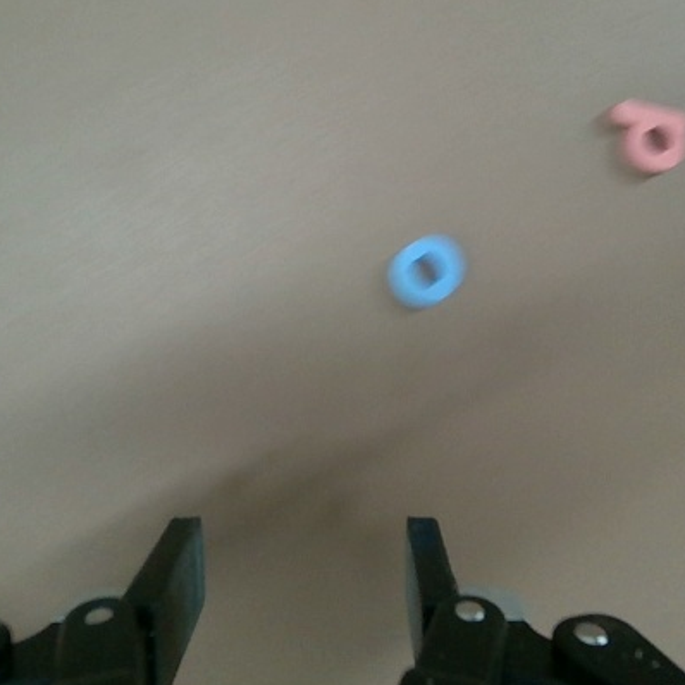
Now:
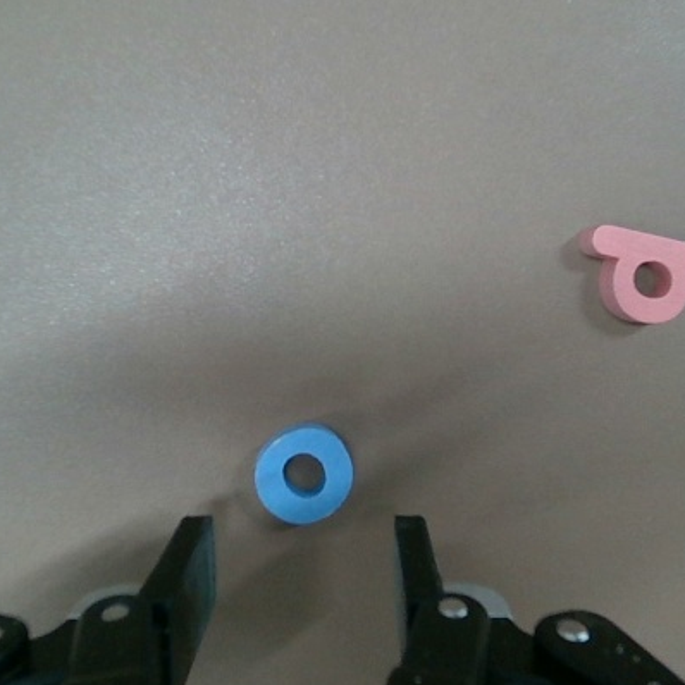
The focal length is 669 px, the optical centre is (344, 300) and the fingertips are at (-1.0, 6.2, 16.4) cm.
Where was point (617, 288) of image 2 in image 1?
[633, 149]
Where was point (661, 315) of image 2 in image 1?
[668, 164]
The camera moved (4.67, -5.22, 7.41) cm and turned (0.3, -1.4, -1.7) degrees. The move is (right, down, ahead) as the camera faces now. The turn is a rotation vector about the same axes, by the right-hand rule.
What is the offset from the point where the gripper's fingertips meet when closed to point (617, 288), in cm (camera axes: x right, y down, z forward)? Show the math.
Match in image 1: (633, 149)
Lens distortion: small
Corrected for the turn = (633, 149) rotated by (-0.3, 1.4, 1.7) degrees = (657, 160)
Disparity in y = 160 − 288 = -128 px
Pixels from centre = 160 − 300 = -140 px
Depth = (focal length × move down − pixels from centre × move ahead) / disparity = (669 × (-5.22) − (-140) × 7.41) / (-128) = (-3492.18 − (-1037.4)) / (-128) = -2454.78 / (-128) = 19.2 cm
Right of the camera = (x − centre x) × depth / focal length = (617 − 344) × 19.2 / 669 = 7.8 cm
Down from the camera = (y − centre y) × depth / focal length = (288 − 300) × 19.2 / 669 = -0.3 cm
From the fingertips = (right, down, depth) − fingertips = (7.8, -0.3, 19.2) − (-1.0, 6.2, 16.4) = (8.8, -6.5, 2.8) cm
Between the fingers? no
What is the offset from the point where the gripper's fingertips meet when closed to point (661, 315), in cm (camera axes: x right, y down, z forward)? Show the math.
Match in image 1: (668, 164)
Lens distortion: small
Corrected for the turn = (668, 164) rotated by (-0.3, 1.4, 1.7) degrees = (692, 176)
Disparity in y = 176 − 315 = -139 px
Pixels from centre = 176 − 300 = -124 px
Depth = (focal length × move down − pixels from centre × move ahead) / disparity = (669 × (-5.22) − (-124) × 7.41) / (-139) = (-3492.18 − (-918.84)) / (-139) = -2573.34 / (-139) = 18.5 cm
Right of the camera = (x − centre x) × depth / focal length = (661 − 344) × 18.5 / 669 = 8.8 cm
Down from the camera = (y − centre y) × depth / focal length = (315 − 300) × 18.5 / 669 = 0.4 cm
From the fingertips = (right, down, depth) − fingertips = (8.8, 0.4, 18.5) − (-1.0, 6.2, 16.4) = (9.8, -5.8, 2.1) cm
Between the fingers? no
